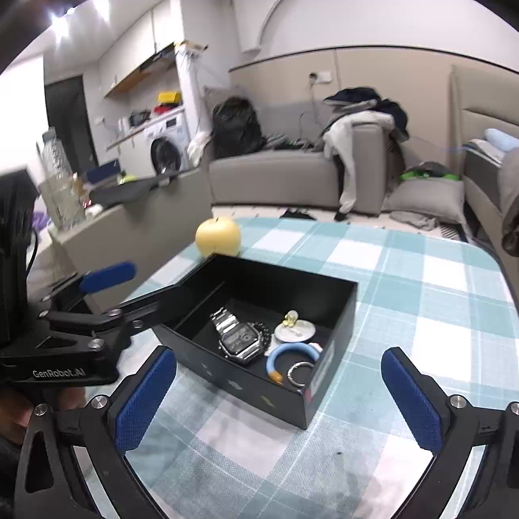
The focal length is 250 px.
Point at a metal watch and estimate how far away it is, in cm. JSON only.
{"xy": [240, 339], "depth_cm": 23.5}
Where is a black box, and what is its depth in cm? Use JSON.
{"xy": [256, 290], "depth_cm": 28.5}
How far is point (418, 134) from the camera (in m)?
1.36
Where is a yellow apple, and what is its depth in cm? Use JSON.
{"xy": [218, 235], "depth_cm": 36.4}
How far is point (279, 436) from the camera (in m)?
0.17
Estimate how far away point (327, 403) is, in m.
0.19
